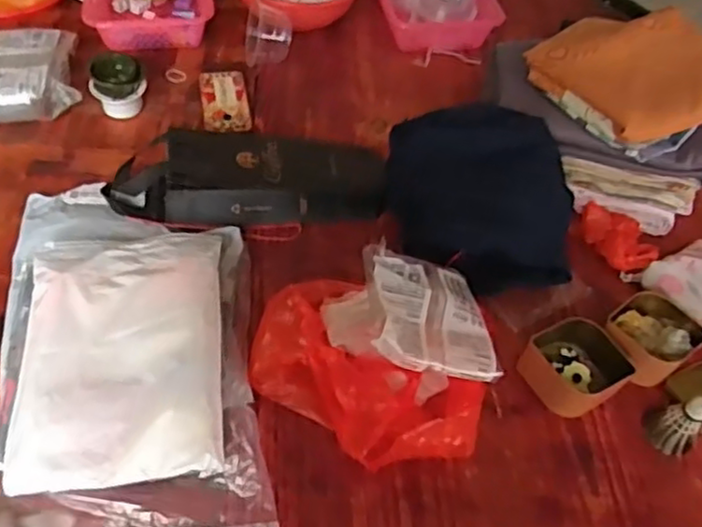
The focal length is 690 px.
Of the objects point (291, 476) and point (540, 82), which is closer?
point (291, 476)

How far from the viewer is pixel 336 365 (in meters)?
0.813

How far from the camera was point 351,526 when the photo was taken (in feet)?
2.423

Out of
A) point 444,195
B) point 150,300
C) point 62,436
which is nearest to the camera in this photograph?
point 62,436

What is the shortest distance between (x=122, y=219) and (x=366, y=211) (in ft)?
1.113

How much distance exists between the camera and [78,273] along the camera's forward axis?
33.01 inches

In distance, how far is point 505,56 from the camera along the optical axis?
1053mm

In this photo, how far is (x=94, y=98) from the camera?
1082mm

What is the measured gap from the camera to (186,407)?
733mm

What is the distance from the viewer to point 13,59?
3.556 feet

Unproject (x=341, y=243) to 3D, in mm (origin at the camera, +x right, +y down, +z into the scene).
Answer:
(-13, -28, 963)

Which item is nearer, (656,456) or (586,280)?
(656,456)

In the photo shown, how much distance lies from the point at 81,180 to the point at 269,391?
445 mm

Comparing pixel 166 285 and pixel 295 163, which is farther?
pixel 295 163

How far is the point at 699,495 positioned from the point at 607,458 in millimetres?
108

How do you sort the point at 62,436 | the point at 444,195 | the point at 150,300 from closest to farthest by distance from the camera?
the point at 62,436, the point at 150,300, the point at 444,195

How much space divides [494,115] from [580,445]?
0.434 meters

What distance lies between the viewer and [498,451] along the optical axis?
811 millimetres

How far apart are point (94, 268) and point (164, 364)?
0.173 metres

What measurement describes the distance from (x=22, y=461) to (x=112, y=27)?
0.765m

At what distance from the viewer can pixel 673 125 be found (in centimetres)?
94.9

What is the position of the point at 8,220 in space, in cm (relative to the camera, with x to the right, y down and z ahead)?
(-47.1, -5.9, 94.3)

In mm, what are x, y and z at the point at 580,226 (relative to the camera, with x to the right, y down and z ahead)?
(337, -55, 1023)
